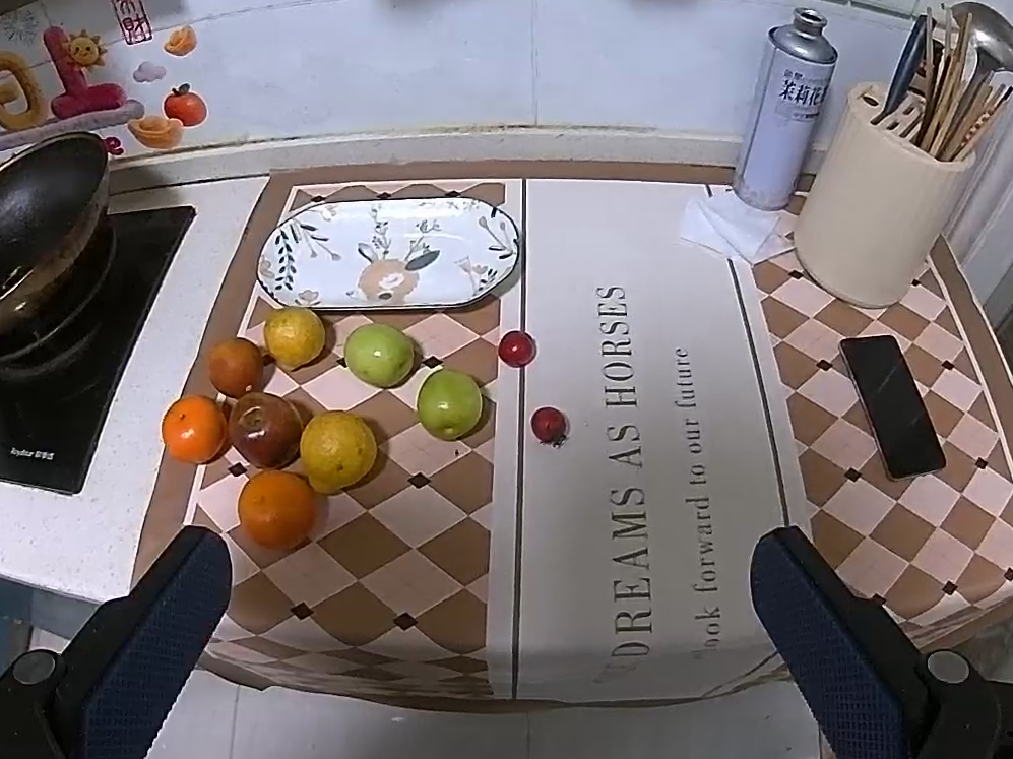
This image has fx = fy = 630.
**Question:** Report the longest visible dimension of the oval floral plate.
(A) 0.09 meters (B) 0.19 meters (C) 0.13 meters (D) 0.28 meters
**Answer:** (D)

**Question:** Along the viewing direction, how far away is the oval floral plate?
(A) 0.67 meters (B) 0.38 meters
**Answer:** (A)

